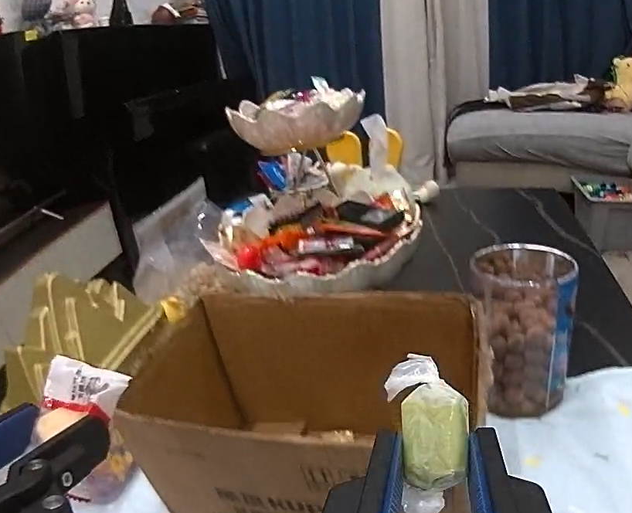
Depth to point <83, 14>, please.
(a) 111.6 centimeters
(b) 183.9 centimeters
(b)
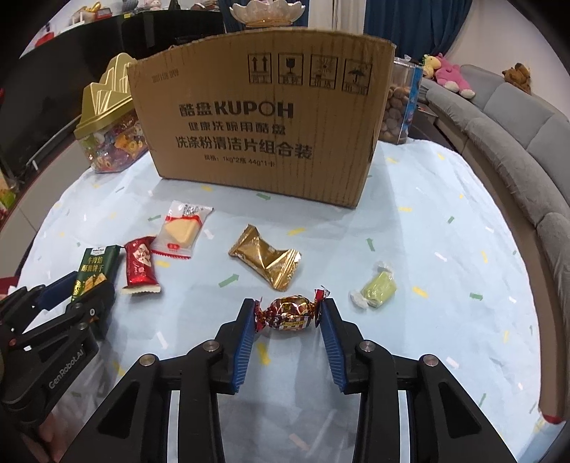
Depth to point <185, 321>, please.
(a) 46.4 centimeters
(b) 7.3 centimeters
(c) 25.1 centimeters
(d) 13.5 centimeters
(d)
